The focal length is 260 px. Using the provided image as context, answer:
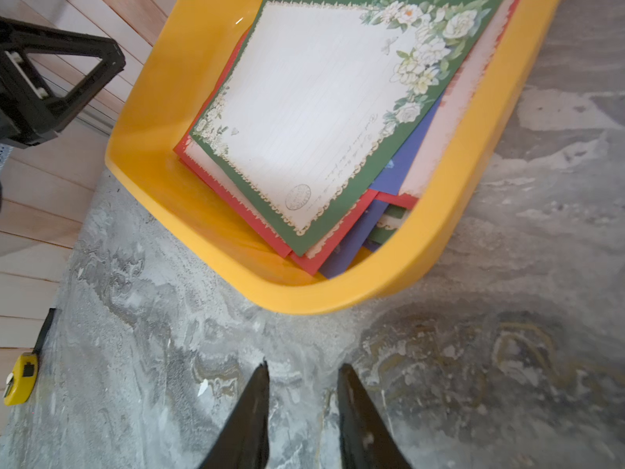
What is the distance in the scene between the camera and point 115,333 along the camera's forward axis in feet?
0.95

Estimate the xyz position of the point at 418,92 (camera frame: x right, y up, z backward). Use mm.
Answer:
(58, 73, -145)

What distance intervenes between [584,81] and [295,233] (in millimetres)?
150

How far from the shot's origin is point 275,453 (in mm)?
144

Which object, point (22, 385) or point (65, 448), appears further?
point (22, 385)

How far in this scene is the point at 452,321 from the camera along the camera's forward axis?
4.58 inches

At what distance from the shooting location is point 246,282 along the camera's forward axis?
9.3 centimetres

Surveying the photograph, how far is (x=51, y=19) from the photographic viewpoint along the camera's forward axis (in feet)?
1.26

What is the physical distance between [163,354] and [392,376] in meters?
0.20

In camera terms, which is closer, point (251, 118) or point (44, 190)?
point (251, 118)

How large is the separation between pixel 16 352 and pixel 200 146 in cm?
55.2

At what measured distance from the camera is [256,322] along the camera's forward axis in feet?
0.59

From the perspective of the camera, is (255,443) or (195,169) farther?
(195,169)

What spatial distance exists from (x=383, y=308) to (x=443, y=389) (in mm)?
39

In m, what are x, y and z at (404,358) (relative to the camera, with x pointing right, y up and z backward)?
(0.042, -0.053, -0.122)

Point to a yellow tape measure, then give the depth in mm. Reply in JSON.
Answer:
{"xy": [20, 375], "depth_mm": 377}

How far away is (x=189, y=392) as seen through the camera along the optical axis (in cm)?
19.6

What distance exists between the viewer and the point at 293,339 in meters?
0.16
